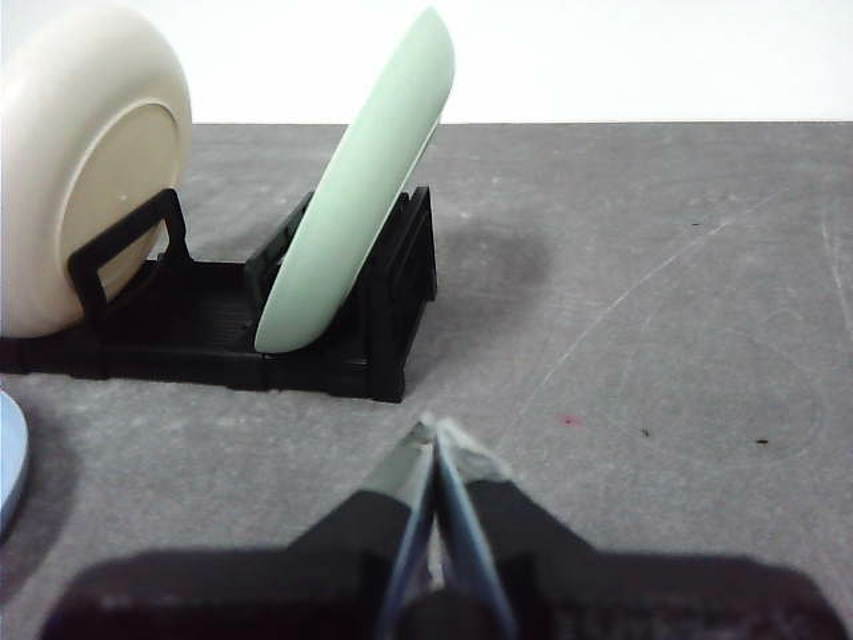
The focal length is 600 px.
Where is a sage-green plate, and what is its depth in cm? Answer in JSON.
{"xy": [380, 147], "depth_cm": 24.0}
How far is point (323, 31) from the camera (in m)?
0.714
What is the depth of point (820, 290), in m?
0.385
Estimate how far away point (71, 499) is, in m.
0.280
